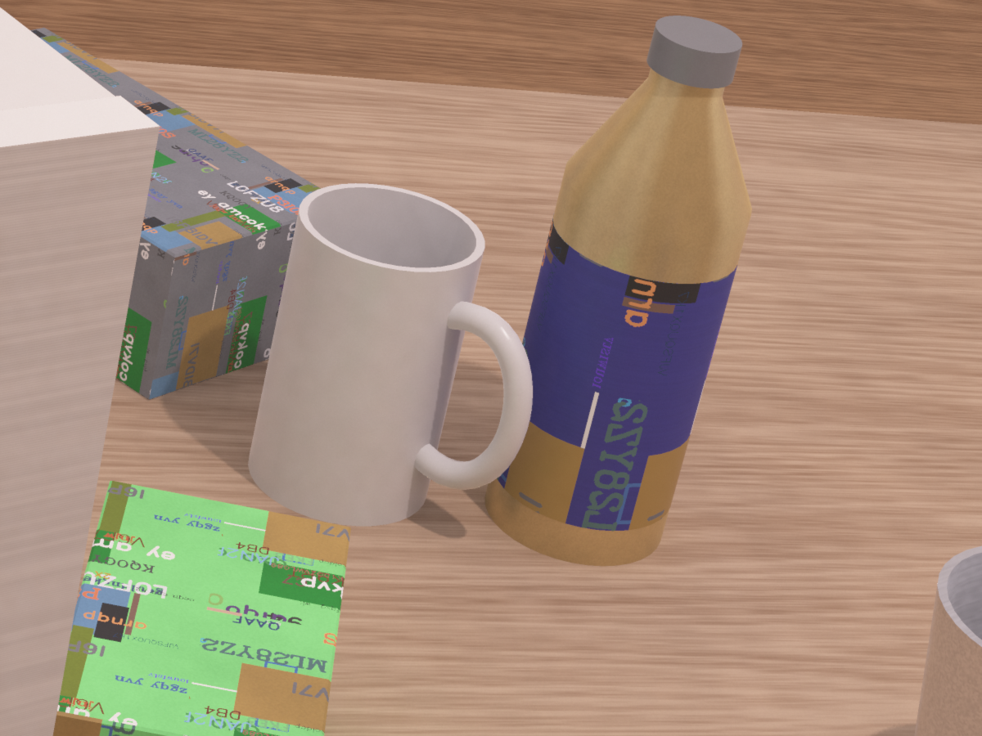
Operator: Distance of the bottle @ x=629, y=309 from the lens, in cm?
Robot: Somewhere near 104.9 centimetres.
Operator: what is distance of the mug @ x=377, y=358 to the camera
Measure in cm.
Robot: About 105.5 centimetres from the camera.
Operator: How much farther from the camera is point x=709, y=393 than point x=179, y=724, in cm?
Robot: 39.4 centimetres, approximately.
